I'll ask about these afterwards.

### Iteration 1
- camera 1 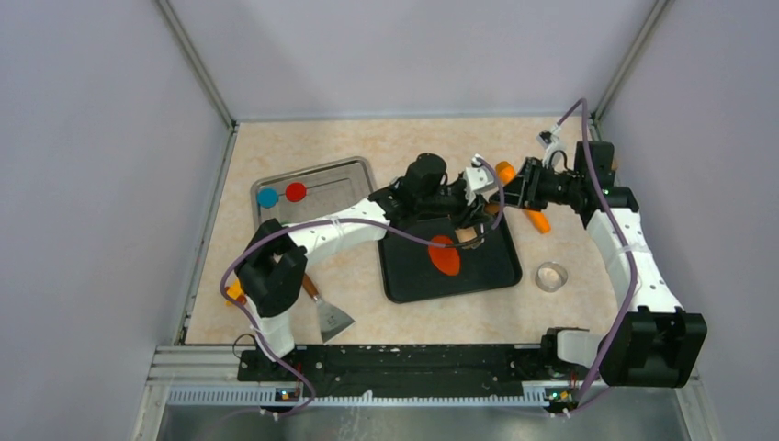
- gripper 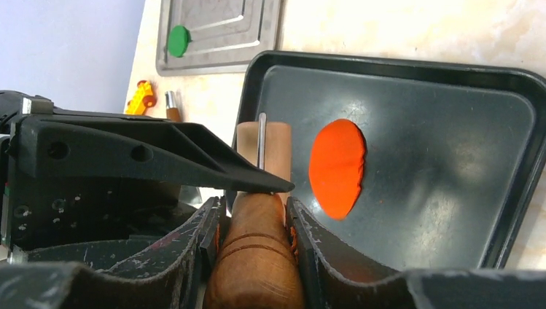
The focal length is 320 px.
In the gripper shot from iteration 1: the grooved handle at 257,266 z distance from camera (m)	0.076

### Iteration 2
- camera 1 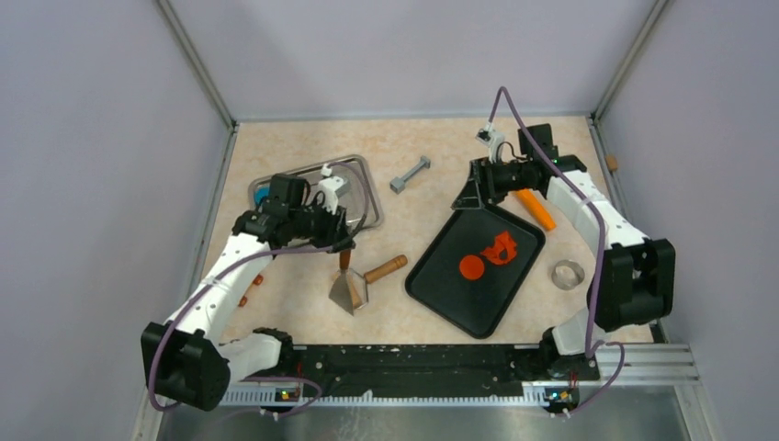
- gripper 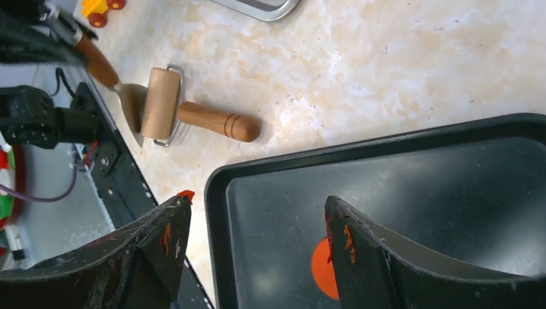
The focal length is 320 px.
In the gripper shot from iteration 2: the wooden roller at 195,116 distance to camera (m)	0.384

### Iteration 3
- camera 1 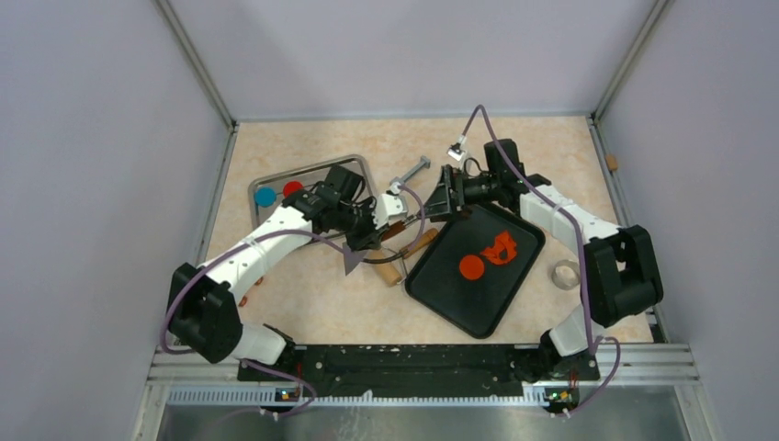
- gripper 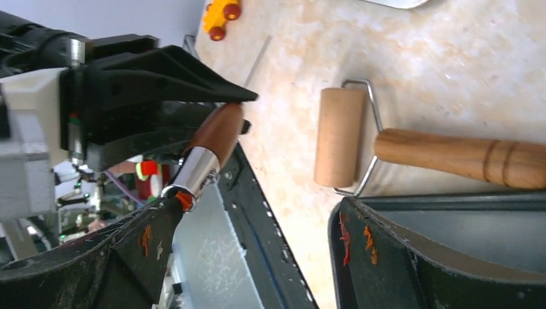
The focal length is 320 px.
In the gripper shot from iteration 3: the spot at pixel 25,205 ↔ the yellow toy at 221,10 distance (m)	0.465
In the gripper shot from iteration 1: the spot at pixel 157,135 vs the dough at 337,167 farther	dough at 337,167
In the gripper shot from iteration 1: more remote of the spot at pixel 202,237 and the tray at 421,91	tray at 421,91
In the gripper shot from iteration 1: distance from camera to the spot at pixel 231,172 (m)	0.164
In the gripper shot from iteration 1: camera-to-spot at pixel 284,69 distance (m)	0.435
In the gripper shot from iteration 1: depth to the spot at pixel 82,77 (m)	0.764
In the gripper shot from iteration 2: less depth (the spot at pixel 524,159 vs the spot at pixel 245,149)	spot at pixel 524,159
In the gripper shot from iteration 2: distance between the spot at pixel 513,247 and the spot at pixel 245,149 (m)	0.268
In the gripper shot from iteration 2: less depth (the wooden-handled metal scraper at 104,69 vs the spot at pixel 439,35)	spot at pixel 439,35
